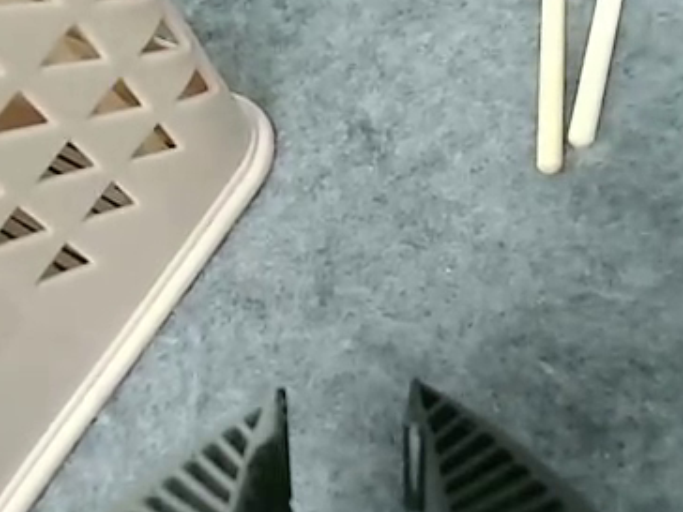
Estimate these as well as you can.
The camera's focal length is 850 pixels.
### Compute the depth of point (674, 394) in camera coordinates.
149 millimetres

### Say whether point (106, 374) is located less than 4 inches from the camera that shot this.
No

